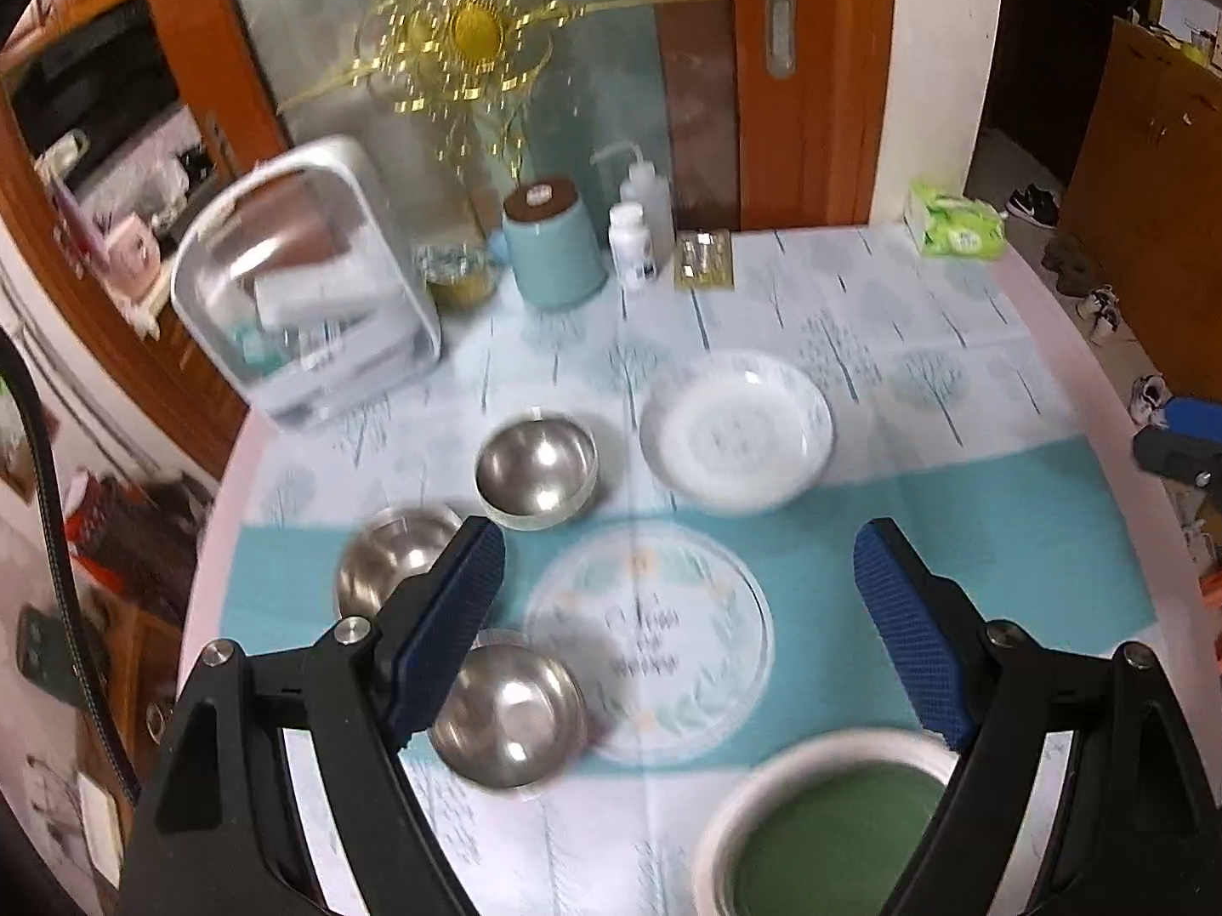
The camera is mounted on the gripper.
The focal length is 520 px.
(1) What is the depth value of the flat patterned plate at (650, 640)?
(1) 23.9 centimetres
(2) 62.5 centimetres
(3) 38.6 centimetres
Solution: (3)
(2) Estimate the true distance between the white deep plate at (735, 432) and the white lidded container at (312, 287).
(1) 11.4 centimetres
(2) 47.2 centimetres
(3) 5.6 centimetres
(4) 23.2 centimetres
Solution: (2)
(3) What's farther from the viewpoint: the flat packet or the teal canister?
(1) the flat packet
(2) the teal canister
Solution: (1)
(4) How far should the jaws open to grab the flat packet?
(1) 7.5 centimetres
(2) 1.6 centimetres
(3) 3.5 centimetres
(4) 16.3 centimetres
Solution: (1)
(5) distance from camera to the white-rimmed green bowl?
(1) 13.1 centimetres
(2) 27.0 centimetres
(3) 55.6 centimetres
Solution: (2)
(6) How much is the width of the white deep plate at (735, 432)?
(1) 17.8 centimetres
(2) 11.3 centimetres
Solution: (1)
